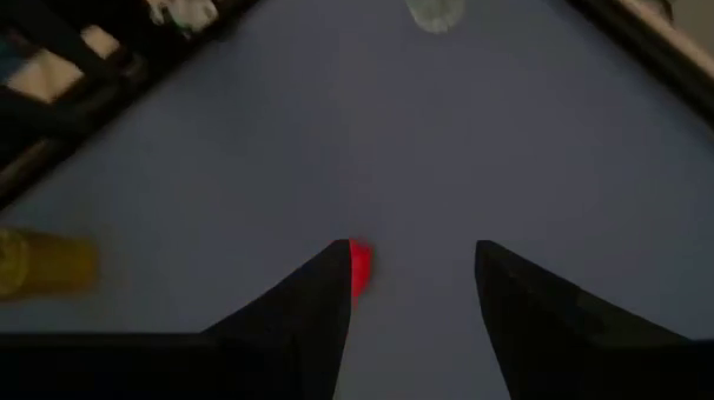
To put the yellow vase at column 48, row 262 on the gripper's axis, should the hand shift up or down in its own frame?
down

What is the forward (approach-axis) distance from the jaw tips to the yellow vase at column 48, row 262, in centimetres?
23.2 centimetres

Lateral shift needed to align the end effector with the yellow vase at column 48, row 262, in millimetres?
342 millimetres left

